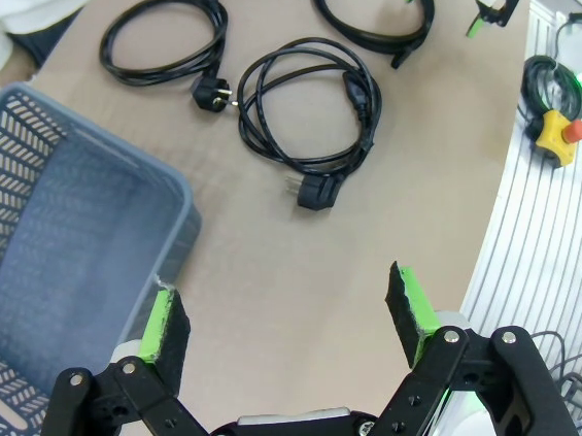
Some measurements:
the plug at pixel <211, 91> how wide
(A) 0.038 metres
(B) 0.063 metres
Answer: A
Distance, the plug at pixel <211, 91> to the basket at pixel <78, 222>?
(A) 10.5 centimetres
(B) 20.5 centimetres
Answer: B
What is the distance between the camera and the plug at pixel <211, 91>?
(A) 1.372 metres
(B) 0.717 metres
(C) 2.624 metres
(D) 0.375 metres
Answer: D
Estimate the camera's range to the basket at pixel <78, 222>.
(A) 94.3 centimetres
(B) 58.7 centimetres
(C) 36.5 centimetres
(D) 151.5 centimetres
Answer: C
